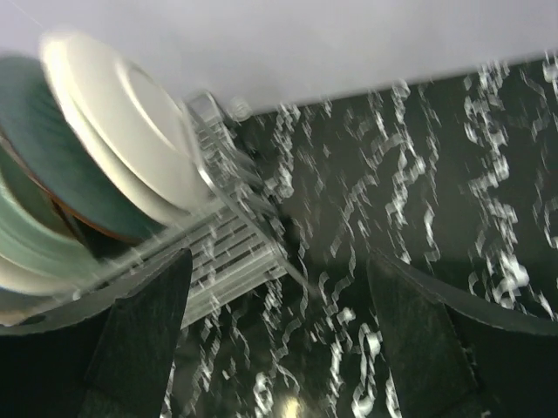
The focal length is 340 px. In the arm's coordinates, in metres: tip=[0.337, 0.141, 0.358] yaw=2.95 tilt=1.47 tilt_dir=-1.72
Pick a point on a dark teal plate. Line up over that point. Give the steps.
Dark teal plate: pixel (52, 165)
Spot straight below the gripper: (389, 372)
Error right in the image ~ -0.184 m
Error up in the image ~ 0.110 m
Image right, in the arm's axes = (cos(yaw), sin(yaw)) = (cos(2.95), sin(2.95)) = (-0.982, 0.190)
Image up, in the arm's axes = (-sin(yaw), cos(yaw)) = (-0.190, -0.982)
Move = error right * image right + error up * image up = -0.184 * (-0.982, 0.190) + 0.110 * (-0.190, -0.982) = (0.160, -0.143) m
New position = tip + move = (0.337, 0.141) + (0.160, -0.143) = (0.497, -0.002) m
Length of the move = sqrt(0.160**2 + (-0.143)**2) = 0.215 m
Lined up before moving (within 0.02 m)? 0.215 >= 0.02, so no
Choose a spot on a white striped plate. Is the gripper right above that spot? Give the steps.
White striped plate: pixel (131, 122)
Spot straight below the gripper: (389, 372)
Error right in the image ~ -0.133 m
Error up in the image ~ 0.152 m
Image right, in the arm's axes = (cos(yaw), sin(yaw)) = (cos(2.95), sin(2.95)) = (-0.982, 0.190)
Image up, in the arm's axes = (-sin(yaw), cos(yaw)) = (-0.190, -0.982)
Move = error right * image right + error up * image up = -0.133 * (-0.982, 0.190) + 0.152 * (-0.190, -0.982) = (0.102, -0.175) m
New position = tip + move = (0.337, 0.141) + (0.102, -0.175) = (0.439, -0.034) m
Length of the move = sqrt(0.102**2 + (-0.175)**2) = 0.203 m
Lined up (within 0.02 m)? 0.203 >= 0.02, so no
